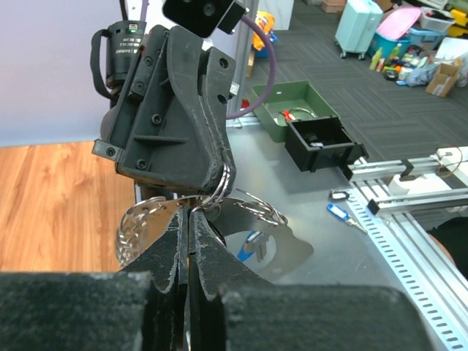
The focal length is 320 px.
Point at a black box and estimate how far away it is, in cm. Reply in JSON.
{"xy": [321, 148], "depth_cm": 72.5}
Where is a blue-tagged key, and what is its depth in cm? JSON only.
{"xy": [334, 208], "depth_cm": 69.0}
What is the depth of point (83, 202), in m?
0.683
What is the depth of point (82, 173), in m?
0.745
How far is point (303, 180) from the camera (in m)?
0.754
